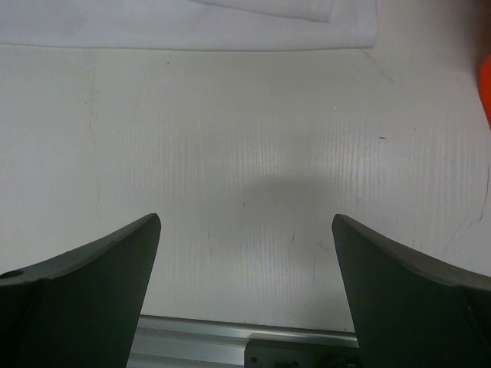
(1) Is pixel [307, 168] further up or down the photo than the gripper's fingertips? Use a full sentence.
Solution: Pixel [307, 168] is further up in the photo.
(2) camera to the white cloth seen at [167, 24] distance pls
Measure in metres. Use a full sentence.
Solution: Relative to the camera, the white cloth seen at [167, 24] sits at a depth of 0.292 metres.
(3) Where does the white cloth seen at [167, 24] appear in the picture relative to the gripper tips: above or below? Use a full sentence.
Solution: In the picture, the white cloth seen at [167, 24] is above the gripper tips.
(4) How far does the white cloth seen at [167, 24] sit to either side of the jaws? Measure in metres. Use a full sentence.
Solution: Measured sideways from the fingers, the position of the white cloth seen at [167, 24] is 0.076 metres to the left.
